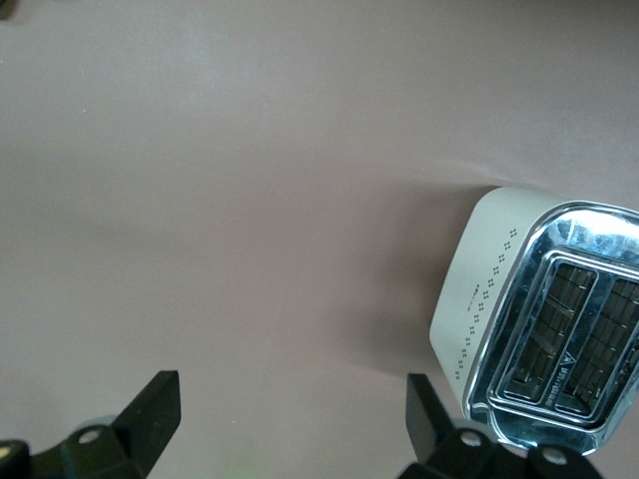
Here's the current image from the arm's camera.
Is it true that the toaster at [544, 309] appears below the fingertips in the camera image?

no

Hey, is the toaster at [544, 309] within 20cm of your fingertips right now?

no

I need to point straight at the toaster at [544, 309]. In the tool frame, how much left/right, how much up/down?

right by 22.8cm, then down by 3.1cm

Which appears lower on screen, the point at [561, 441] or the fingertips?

the point at [561, 441]

